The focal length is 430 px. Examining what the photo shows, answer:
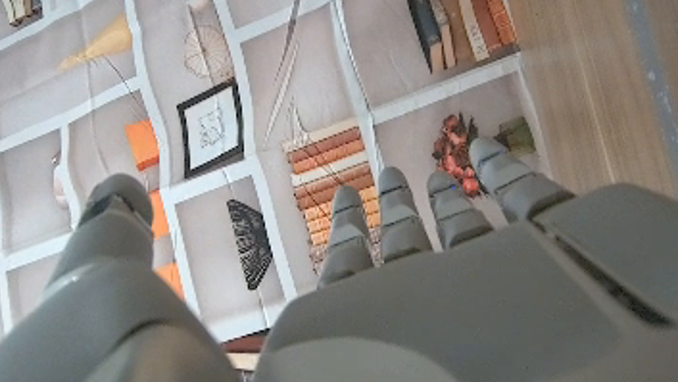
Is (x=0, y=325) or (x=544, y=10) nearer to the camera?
(x=544, y=10)

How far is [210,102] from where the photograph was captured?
595 millimetres

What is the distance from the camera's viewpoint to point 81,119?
2.071ft

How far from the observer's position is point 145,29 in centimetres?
59.6

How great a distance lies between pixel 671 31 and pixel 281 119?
0.42 metres

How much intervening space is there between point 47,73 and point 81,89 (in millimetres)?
79

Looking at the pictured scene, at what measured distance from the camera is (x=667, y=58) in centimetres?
22.0

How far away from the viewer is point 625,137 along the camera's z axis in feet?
0.95

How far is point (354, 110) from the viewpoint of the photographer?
53.7cm

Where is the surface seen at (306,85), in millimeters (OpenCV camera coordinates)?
(-43, -129, 552)

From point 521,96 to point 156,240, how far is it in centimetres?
51.1

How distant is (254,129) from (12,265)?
1.444 ft

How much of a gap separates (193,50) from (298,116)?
0.597 feet

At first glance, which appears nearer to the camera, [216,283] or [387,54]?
[387,54]

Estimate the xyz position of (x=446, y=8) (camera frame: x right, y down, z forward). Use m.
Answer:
(0.132, -0.207, 0.509)

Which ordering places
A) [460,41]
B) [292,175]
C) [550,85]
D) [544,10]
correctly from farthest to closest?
[292,175] → [460,41] → [550,85] → [544,10]

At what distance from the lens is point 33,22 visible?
66.9 cm

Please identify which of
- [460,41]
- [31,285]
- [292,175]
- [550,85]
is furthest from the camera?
[31,285]

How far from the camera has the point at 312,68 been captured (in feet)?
1.81

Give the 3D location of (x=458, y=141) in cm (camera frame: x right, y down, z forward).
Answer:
(14.3, -5.7, 51.4)

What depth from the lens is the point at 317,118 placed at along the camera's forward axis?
54.7 centimetres

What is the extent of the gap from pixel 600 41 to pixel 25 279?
2.573 feet
